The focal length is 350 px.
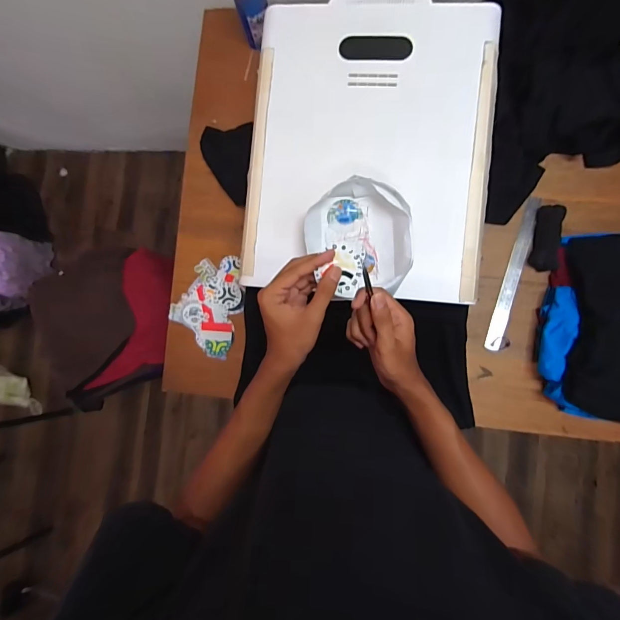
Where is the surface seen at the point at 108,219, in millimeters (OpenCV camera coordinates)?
(-954, -429, 1678)

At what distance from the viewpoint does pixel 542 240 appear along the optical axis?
712 millimetres

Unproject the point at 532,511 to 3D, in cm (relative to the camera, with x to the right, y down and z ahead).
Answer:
(90.1, 81.8, 143.4)

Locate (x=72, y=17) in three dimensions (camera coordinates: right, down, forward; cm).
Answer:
(-93.1, -114.6, 138.3)

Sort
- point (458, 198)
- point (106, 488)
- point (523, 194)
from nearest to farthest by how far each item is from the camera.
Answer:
point (458, 198) < point (523, 194) < point (106, 488)

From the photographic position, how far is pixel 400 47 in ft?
1.96

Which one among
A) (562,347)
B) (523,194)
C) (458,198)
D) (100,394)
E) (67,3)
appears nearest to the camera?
(458,198)

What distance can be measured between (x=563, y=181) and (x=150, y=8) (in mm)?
1742

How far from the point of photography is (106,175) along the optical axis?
5.552 ft

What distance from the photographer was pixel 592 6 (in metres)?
0.63

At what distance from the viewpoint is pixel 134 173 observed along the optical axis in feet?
5.49

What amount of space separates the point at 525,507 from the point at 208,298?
5.026 feet

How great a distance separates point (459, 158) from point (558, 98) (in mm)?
271

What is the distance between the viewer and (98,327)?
165.3cm

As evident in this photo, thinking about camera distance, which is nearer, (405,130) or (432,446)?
(432,446)

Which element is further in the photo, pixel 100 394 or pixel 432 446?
pixel 100 394

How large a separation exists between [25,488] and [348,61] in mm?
2104

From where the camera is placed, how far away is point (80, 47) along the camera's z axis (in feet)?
4.70

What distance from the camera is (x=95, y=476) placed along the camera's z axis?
64.18 inches

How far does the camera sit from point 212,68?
81.8 centimetres

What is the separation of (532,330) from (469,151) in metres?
0.38

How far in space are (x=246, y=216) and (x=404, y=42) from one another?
15.53 inches

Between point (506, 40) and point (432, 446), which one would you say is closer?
point (432, 446)
